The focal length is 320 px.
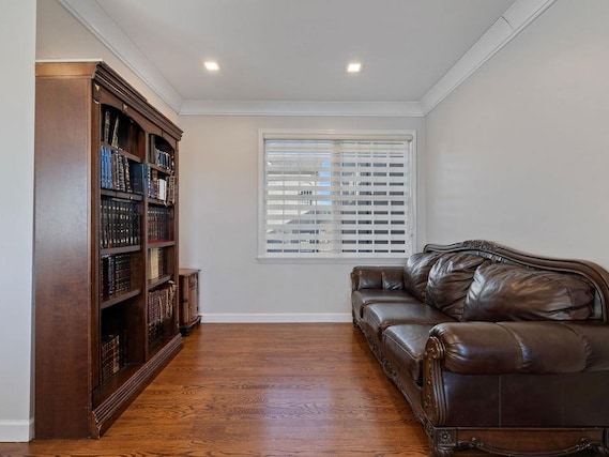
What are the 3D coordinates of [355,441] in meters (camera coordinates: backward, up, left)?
(-1.78, -1.18, -0.28)

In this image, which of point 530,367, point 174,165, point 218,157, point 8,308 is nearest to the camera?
point 530,367

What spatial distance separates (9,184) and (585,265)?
3.15m

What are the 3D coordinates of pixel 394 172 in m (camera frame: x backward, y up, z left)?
(-4.07, 0.70, -1.13)

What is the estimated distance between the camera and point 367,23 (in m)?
2.44

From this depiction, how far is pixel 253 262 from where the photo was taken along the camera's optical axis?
395 cm

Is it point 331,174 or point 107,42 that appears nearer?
point 107,42

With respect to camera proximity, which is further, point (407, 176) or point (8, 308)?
point (407, 176)

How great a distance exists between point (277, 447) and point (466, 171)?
2.73 m

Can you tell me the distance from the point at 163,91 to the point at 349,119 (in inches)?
84.0

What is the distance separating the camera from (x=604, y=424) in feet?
5.04

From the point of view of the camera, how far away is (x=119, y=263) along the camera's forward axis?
2262 mm

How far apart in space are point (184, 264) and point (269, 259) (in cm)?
103

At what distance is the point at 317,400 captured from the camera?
7.17 ft

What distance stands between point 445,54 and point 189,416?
350 cm

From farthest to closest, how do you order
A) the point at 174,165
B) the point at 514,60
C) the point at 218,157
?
1. the point at 218,157
2. the point at 174,165
3. the point at 514,60

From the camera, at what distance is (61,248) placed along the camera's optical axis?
1773mm

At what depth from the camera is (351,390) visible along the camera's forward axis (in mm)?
2326

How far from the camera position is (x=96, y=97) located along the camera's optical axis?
71.3 inches

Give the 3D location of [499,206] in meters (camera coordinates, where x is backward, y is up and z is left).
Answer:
(-2.55, 0.18, -1.53)

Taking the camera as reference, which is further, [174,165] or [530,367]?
[174,165]

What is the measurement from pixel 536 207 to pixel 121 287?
2.90 metres

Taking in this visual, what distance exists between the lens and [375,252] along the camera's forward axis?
4042 mm
